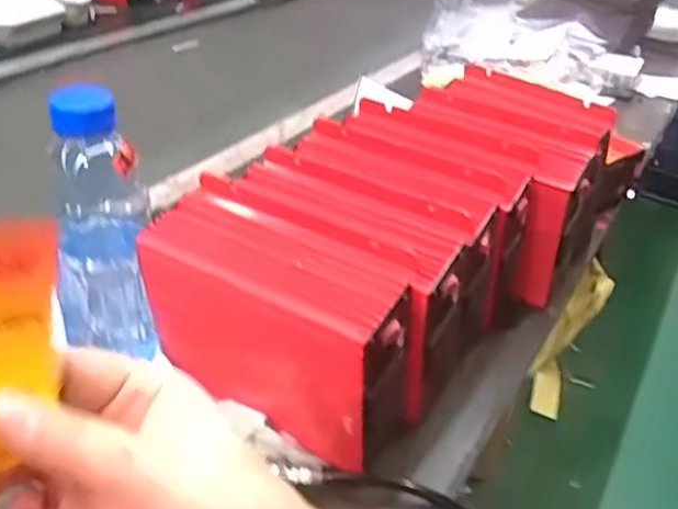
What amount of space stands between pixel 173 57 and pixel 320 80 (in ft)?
0.79

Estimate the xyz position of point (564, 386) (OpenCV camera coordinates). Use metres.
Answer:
(0.483, 0.283, 1.612)

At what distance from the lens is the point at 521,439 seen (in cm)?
146.0

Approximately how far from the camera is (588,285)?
134.8 centimetres

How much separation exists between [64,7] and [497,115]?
756 mm

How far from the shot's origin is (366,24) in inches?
46.14

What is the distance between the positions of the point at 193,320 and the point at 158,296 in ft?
0.09

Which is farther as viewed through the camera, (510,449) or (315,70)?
(510,449)

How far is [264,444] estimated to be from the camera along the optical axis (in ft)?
1.59

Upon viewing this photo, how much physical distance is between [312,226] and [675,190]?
204.9 cm

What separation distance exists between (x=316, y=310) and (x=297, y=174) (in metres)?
0.14

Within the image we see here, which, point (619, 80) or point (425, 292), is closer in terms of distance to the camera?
point (425, 292)

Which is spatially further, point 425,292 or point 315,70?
point 315,70

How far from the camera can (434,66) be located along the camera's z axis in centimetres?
113.4

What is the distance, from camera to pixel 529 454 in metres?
1.45

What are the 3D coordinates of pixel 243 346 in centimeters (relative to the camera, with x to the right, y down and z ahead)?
(-6.3, 6.0, 49.4)

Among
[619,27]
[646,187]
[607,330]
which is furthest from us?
[646,187]

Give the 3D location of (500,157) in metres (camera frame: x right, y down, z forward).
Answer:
(0.128, -0.077, 0.593)

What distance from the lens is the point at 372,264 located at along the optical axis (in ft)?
1.44

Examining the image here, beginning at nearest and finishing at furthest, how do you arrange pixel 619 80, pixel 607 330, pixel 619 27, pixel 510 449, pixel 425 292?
pixel 425 292, pixel 619 80, pixel 619 27, pixel 510 449, pixel 607 330

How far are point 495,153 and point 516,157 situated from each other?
1.6cm

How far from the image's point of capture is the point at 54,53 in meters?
1.02

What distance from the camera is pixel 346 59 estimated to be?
1185mm
